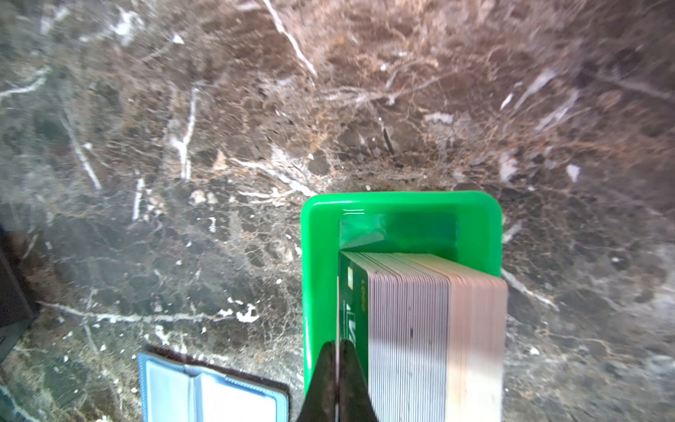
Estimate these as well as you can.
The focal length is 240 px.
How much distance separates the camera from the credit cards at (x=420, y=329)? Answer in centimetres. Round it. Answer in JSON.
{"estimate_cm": 11}
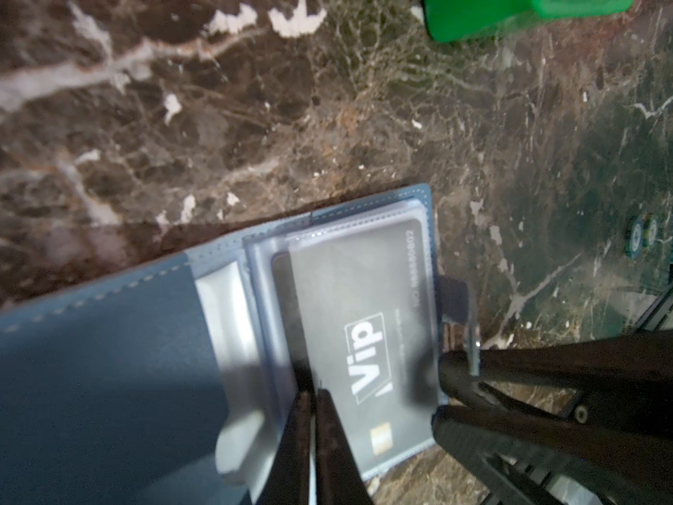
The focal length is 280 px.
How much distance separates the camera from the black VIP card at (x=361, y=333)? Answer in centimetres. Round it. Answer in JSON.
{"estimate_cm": 10}
